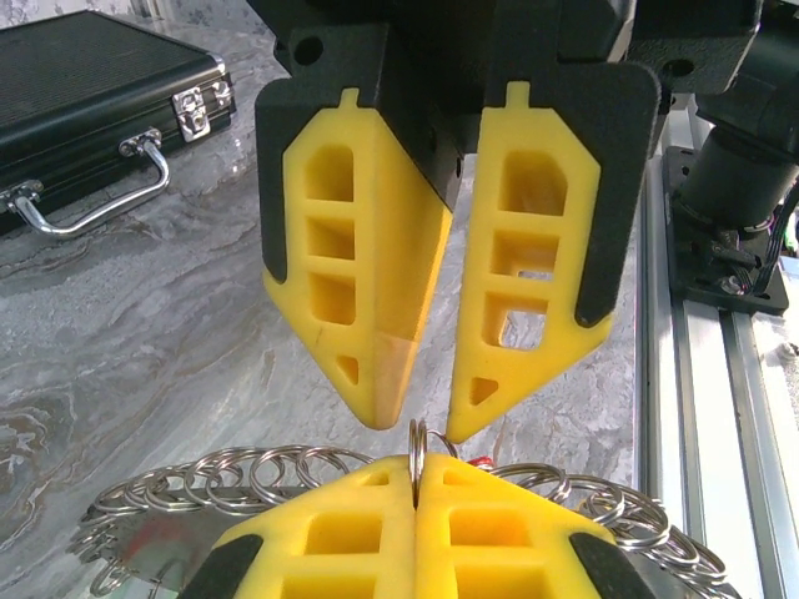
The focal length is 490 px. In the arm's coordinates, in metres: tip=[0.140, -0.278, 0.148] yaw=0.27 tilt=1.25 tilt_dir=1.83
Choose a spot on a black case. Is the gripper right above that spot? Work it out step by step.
Black case: at (93, 80)
Spot straight below the gripper: below the image
Error right in the image ≈ -0.243 m
Error up in the image ≈ 0.339 m
Image right, in the arm's axes = (cos(yaw), sin(yaw)) = (cos(0.27), sin(0.27)) = (0.964, 0.267)
Image up, in the arm's axes = (-sin(yaw), cos(yaw)) = (-0.267, 0.964)
Move = error right × image right + error up × image up = -0.243 × (0.964, 0.267) + 0.339 × (-0.267, 0.964) = (-0.325, 0.262) m
Goal = tip + move = (0.140, -0.278) + (-0.325, 0.262) = (-0.185, -0.016) m
Length of the move = √((-0.325)² + 0.262²) = 0.417 m
Lined up (within 0.02 m)? 0.417 ≥ 0.02, so no
